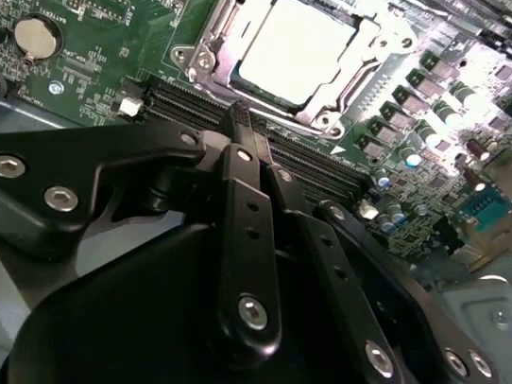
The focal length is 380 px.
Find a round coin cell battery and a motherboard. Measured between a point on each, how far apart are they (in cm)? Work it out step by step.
Round coin cell battery: at (36, 37), depth ~ 17.9 cm
Motherboard: at (115, 15), depth ~ 17.8 cm
Difference in the image plane ~ 4.0 cm
Depth difference = 17.9 - 17.8 = 0.1 cm
Straight-line distance = sqrt(difference in the image plane**2 + depth difference**2) = sqrt(4.0**2 + 0.1**2) = 4.0 cm
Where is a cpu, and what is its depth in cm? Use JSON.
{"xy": [304, 49], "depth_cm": 17.4}
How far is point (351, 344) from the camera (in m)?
0.06
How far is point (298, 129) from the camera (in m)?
0.20
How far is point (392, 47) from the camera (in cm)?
17.5
